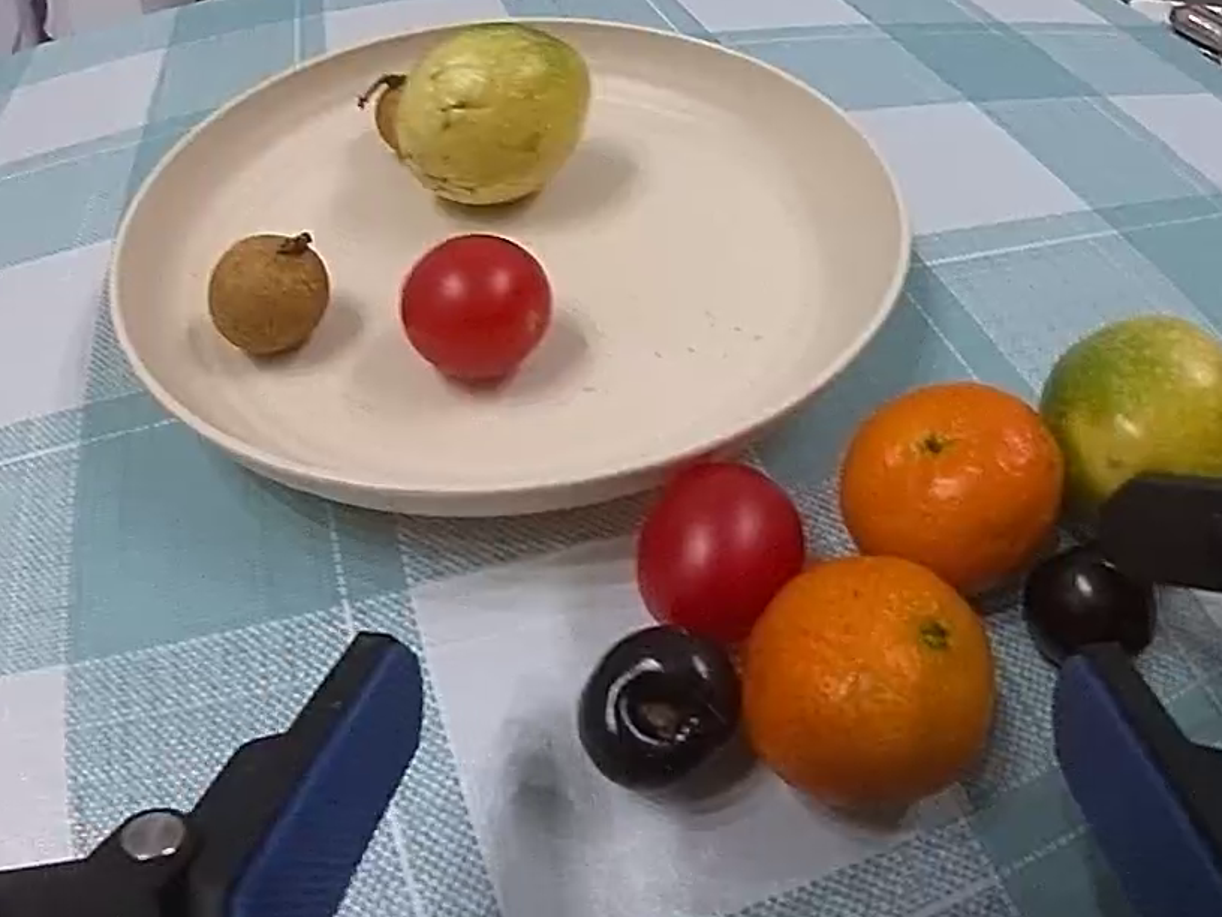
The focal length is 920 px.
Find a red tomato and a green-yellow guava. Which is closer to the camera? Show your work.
Red tomato: pixel (475, 306), depth ≈ 18.0 cm
Green-yellow guava: pixel (1152, 414), depth ≈ 15.4 cm
Depths: 15.4 < 18.0
Answer: green-yellow guava
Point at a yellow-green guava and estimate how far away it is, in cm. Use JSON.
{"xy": [493, 114], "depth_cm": 21.5}
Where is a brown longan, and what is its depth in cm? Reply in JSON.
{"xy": [268, 294], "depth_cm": 17.7}
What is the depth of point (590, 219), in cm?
24.3
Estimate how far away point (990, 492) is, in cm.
15.1
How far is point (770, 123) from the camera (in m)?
0.265
